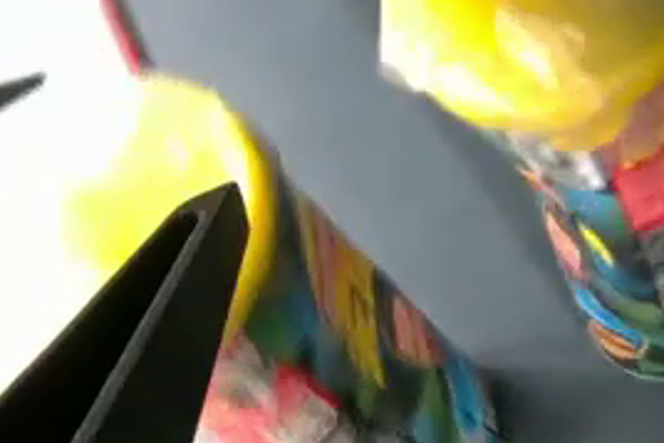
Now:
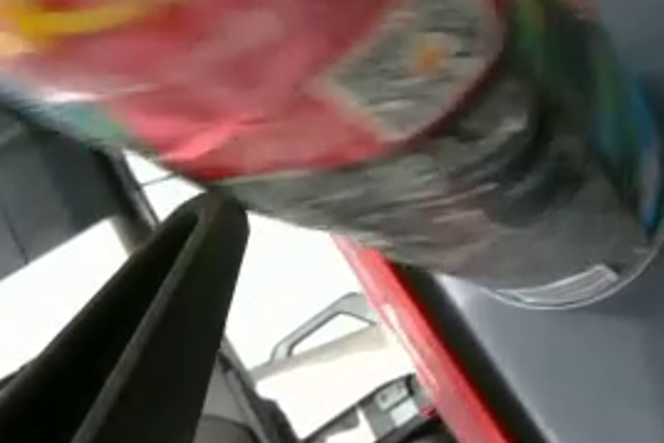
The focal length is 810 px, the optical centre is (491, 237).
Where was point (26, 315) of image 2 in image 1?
out of view
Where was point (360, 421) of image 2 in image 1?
out of view
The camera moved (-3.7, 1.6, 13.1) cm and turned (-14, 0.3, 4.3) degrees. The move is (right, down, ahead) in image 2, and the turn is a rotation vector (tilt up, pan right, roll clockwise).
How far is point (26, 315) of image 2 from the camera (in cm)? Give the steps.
In image 1: out of view, so can't triangulate
Depth by eye ~ 43.3 cm
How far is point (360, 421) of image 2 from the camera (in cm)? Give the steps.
In image 1: out of view, so can't triangulate
Depth by eye ~ 105.0 cm
